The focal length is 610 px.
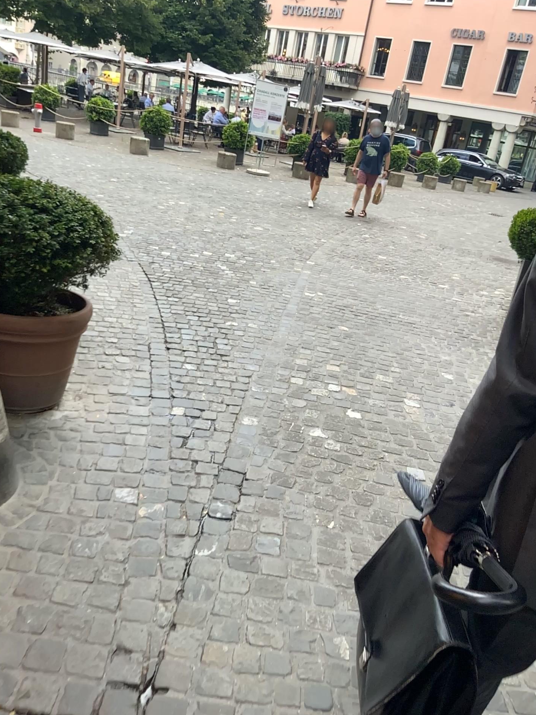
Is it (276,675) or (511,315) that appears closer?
(511,315)

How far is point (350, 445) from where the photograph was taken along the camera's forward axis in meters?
2.95

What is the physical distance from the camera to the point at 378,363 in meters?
4.13

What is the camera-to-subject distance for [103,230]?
258 cm

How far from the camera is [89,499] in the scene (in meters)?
2.22

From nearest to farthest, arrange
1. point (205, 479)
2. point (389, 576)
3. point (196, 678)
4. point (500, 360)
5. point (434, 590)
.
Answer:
point (500, 360), point (434, 590), point (389, 576), point (196, 678), point (205, 479)

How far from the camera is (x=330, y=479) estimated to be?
2.62 metres

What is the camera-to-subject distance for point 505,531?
92cm

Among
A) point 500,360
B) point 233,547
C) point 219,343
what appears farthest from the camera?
point 219,343

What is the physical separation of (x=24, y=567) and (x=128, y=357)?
1.79 meters

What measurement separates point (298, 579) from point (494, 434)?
1.31m

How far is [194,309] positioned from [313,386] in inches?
56.1

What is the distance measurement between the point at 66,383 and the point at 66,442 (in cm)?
58

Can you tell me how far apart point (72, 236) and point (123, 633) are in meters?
1.47

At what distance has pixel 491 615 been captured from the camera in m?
0.87

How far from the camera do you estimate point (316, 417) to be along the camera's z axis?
3.19m

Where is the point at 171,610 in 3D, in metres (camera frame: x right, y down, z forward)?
(-0.28, 0.74, 1.80)

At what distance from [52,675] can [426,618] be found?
1.04 m

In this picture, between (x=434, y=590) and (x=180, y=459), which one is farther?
(x=180, y=459)

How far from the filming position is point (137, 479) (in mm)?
2396

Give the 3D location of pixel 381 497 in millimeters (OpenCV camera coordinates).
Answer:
(472, 581, 2547)

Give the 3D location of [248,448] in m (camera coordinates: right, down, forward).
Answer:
(-0.09, 0.41, 2.77)

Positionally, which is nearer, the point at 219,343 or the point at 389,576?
the point at 389,576
